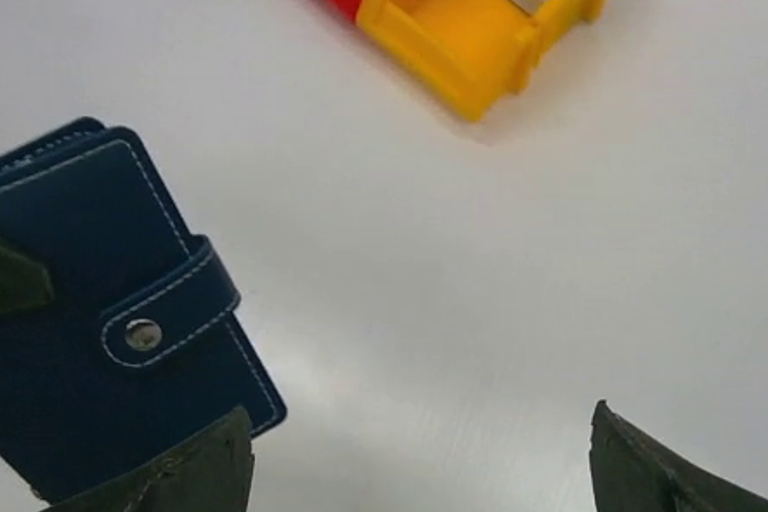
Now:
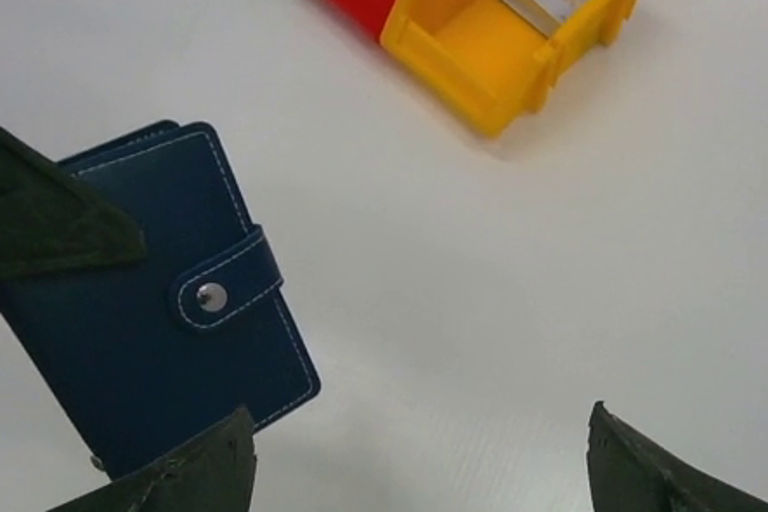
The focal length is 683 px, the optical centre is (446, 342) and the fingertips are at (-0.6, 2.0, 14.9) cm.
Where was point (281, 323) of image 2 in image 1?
[236, 350]
